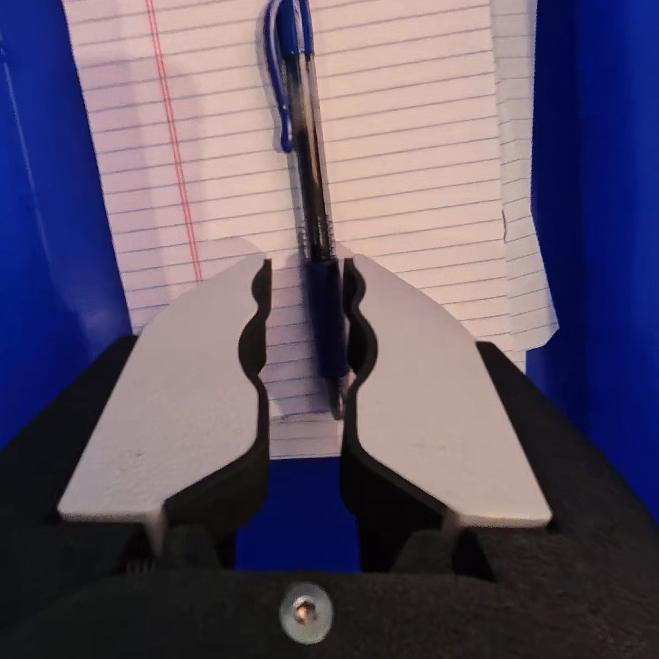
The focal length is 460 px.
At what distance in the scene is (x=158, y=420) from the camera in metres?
0.076

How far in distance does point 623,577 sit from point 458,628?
25 millimetres

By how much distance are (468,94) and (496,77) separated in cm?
1.1

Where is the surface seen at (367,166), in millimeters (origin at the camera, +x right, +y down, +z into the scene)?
(12, -55, 149)

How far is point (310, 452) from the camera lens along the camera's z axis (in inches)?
6.80

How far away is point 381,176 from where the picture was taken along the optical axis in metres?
0.150

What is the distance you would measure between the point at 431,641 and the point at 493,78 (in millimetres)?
151

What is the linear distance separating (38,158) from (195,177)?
2.01 inches

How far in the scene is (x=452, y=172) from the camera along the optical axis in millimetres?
150

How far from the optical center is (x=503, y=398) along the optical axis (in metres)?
0.085

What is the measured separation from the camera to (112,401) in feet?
0.259

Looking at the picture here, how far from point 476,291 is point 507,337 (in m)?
0.020

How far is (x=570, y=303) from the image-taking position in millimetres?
165

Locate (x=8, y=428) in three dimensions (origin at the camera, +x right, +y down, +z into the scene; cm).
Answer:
(-9.1, 2.7, 13.0)

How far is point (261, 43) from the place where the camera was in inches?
5.33

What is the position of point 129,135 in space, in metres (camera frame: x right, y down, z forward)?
(-0.065, -0.063, 0.142)

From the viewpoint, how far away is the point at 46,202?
146mm
